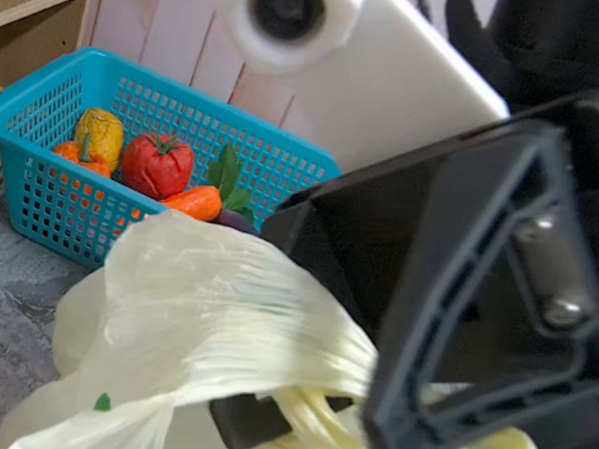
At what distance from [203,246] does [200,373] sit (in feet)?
0.141

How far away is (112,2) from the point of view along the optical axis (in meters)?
0.627

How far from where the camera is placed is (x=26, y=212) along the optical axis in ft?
1.424

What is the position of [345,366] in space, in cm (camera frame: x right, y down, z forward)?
(1.0, 3.2, 13.5)

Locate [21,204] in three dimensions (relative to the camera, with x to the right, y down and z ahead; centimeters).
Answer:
(-23.8, -1.8, 42.6)

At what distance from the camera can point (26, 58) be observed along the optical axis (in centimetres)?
56.8

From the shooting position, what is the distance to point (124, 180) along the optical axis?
576 millimetres

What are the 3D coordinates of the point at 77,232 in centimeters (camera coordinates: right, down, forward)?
(-18.9, 0.5, 43.4)

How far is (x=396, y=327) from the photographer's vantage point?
0.122 meters

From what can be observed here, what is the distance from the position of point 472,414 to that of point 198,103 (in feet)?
1.737

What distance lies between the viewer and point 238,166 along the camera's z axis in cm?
62.3

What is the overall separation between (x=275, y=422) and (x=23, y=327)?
305mm

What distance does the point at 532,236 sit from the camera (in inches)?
5.84

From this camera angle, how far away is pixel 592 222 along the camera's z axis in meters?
0.164

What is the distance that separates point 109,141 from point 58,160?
170mm

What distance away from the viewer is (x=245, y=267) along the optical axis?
0.147m
